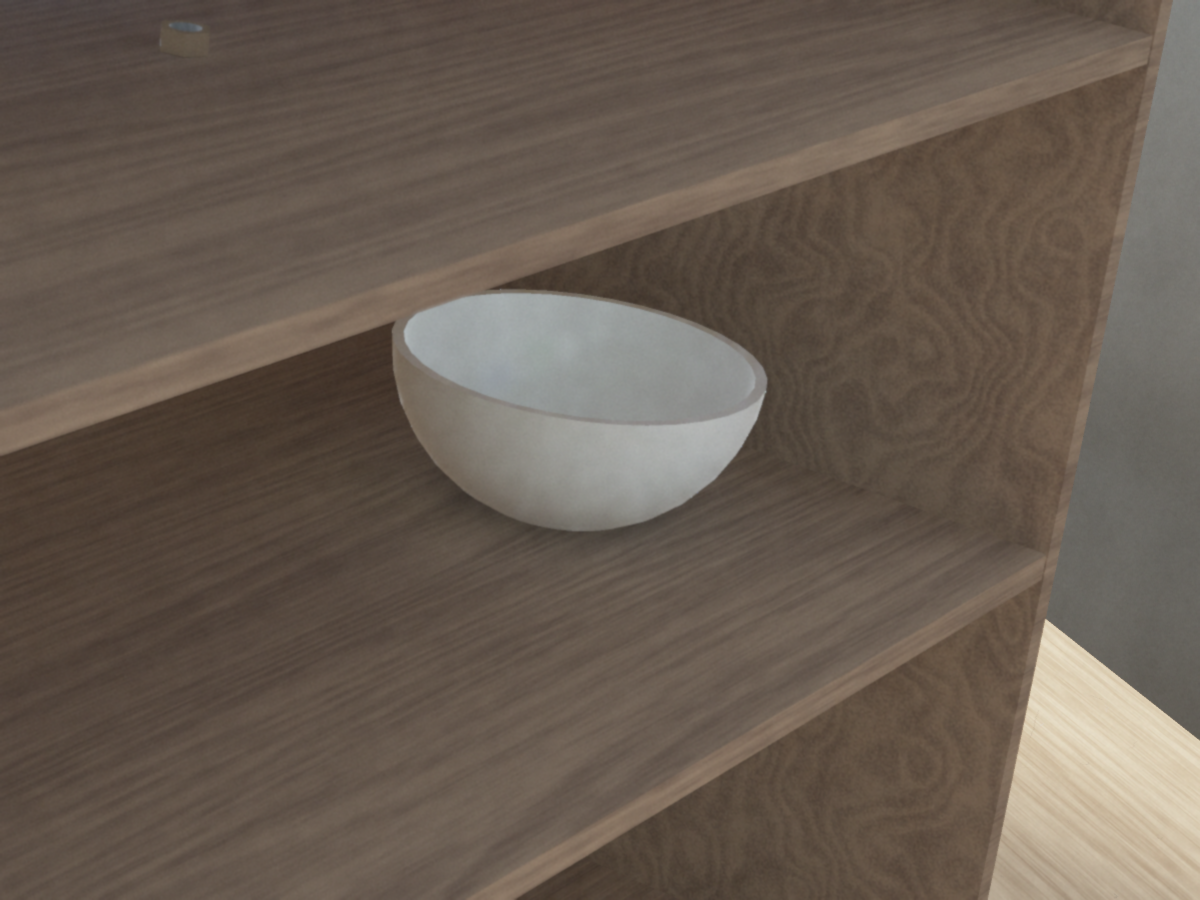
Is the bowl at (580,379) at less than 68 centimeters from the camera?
No.
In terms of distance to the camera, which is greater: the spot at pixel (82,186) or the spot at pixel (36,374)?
spot at pixel (82,186)
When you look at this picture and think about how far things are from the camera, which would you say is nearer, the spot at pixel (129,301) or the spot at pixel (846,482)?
spot at pixel (129,301)
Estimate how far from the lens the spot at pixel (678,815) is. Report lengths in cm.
95.7
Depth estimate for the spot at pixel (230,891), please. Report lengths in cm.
65.1
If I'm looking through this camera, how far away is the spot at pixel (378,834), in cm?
68.1
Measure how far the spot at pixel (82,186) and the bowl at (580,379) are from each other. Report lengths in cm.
30.9
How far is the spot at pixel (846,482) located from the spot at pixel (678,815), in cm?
11.8
